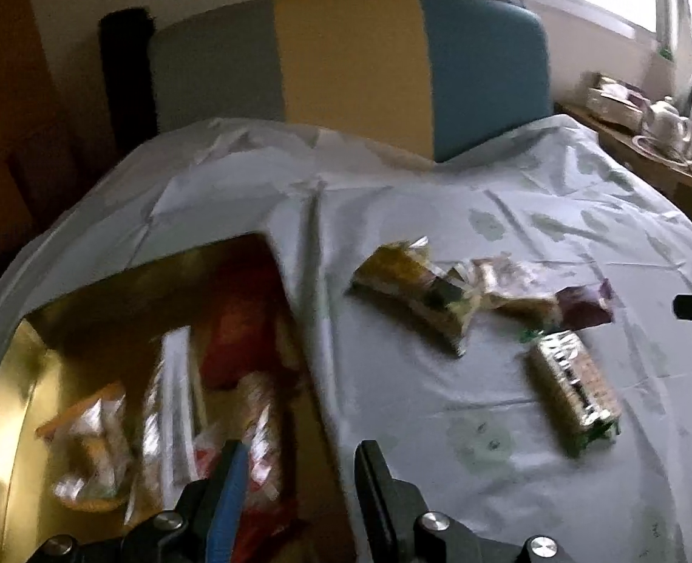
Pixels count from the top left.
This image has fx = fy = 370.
1. Depth to the cracker pack at (573, 388), please.
23.3 centimeters
2. Check which of the spot at (7, 449) and the spot at (299, 217) is farther from the camera.
The spot at (299, 217)
3. Where along the depth axis is the spot at (583, 374), counting from the camera?
24.2 centimeters
